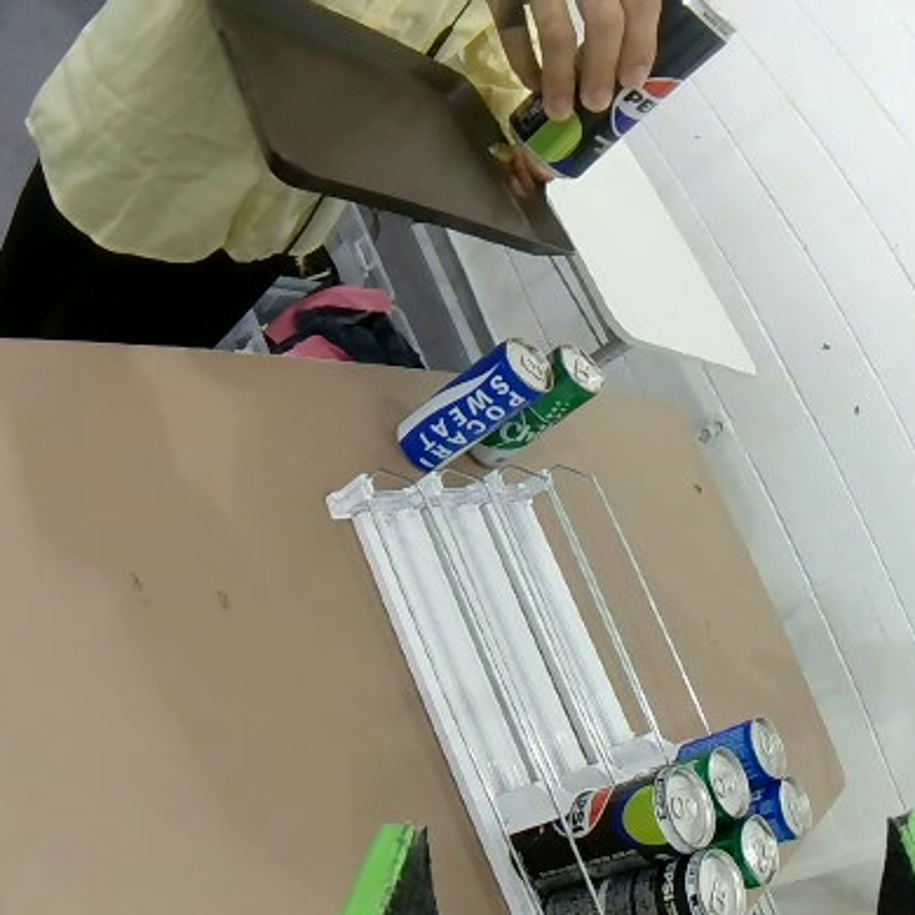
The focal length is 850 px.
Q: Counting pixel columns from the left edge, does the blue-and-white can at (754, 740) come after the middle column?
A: Yes.
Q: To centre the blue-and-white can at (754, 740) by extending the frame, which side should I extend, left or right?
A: Right.
